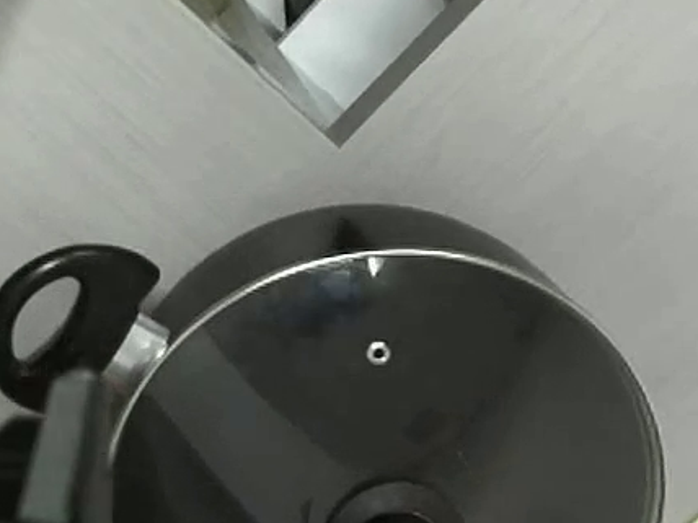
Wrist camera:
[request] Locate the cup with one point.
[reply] I'd need a view that shows the cup, and this one doesn't.
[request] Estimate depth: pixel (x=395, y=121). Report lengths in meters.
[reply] 0.594 m.
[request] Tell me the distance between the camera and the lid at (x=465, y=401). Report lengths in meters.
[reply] Close to 0.524 m.
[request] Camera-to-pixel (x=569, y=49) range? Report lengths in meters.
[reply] That's 0.596 m.
